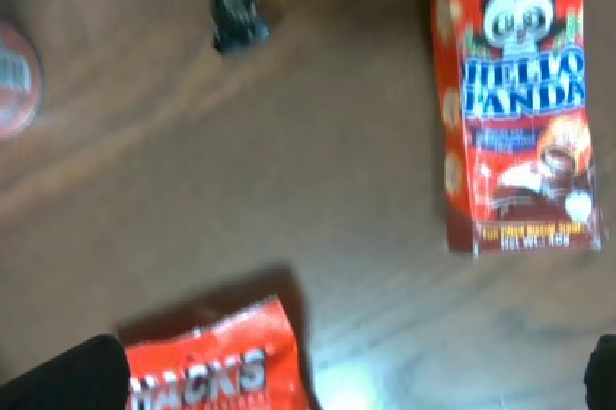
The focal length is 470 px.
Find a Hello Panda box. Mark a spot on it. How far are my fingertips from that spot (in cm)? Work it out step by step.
Where the fingertips would meet: pixel (354, 374), depth ≈ 9.5 cm
Hello Panda box: pixel (520, 95), depth ≈ 20.8 cm
Ahead = object depth - fingertip depth = 20.8 - 9.5 = 11.3 cm
Right of the fingertips ≈ 7.3 cm
Down from the fingertips ≈ -8.2 cm
Distance = √(ahead² + right² + down²) = √(11.3² + 7.3² + (-8.2)²) = 15.8 cm
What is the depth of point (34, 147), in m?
0.276
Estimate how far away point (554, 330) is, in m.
0.260
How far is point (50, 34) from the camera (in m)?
0.271
